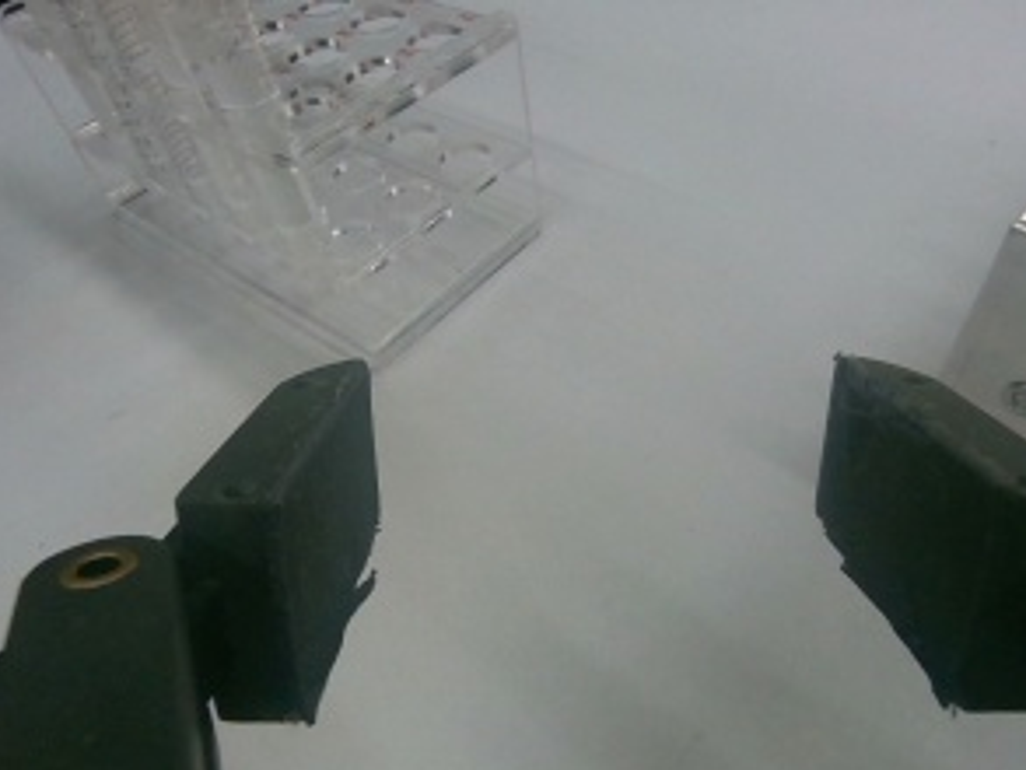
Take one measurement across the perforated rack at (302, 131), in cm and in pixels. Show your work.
True span ~ 17.1 cm
Opposite edges: (103, 182), (534, 182)
Apparent span = 534 - 103 = 431 px
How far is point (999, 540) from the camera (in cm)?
7.1
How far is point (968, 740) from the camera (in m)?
0.151
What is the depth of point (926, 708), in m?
0.156
